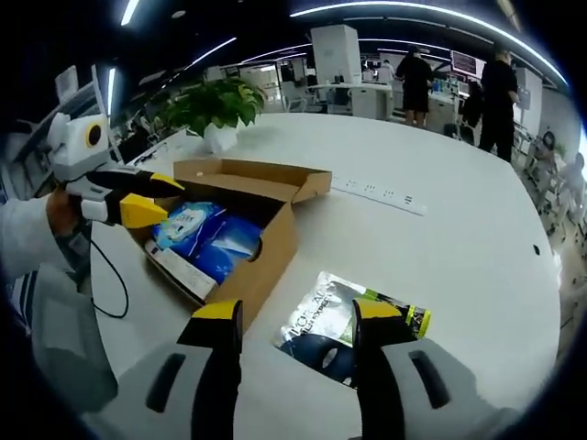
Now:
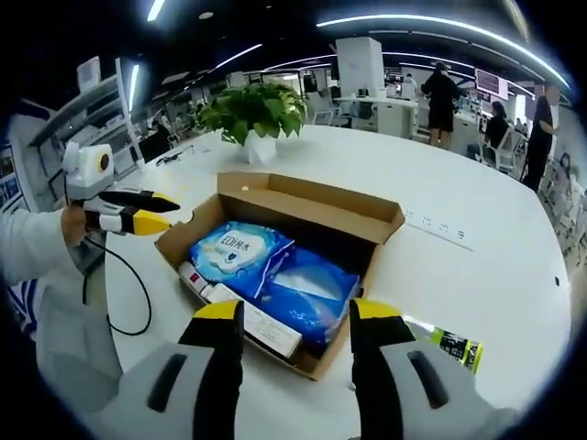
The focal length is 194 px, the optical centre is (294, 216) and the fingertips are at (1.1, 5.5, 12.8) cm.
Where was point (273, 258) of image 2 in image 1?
[208, 225]
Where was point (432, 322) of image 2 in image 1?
[363, 283]
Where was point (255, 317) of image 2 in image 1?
[186, 270]
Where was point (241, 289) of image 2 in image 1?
[182, 250]
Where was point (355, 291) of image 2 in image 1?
[257, 242]
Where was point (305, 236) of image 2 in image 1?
[238, 206]
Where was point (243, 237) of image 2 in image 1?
[191, 213]
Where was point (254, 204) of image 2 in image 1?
[199, 184]
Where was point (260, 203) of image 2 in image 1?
[203, 182]
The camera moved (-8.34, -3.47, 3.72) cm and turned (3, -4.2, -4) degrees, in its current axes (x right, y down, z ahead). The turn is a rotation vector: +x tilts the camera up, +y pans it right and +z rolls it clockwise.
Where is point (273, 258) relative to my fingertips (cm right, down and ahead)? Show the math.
Match in image 1: (208, 225)
Lens distortion: too large to triangulate
Depth: about 23.3 cm
Right of the camera = (x - centre x) * depth / focal length = (273 - 294) * 23.3 / 194 = -2.5 cm
Down from the camera = (y - centre y) * depth / focal length = (258 - 216) * 23.3 / 194 = 5.0 cm
From the fingertips = (right, down, depth) - fingertips = (-2.5, 5.0, 23.3) - (1.1, 5.5, 12.8) = (-3.6, -0.5, 10.5) cm
If I closed now, would that point be between the fingertips? no
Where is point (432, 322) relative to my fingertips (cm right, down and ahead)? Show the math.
Match in image 1: (363, 283)
Lens distortion: too large to triangulate
Depth: about 17.9 cm
Right of the camera: about 18.3 cm
Down from the camera: about 14.0 cm
From the fingertips = (right, down, depth) - fingertips = (18.3, 14.0, 17.9) - (1.1, 5.5, 12.8) = (17.2, 8.5, 5.1) cm
If I closed now, would that point be between the fingertips? no
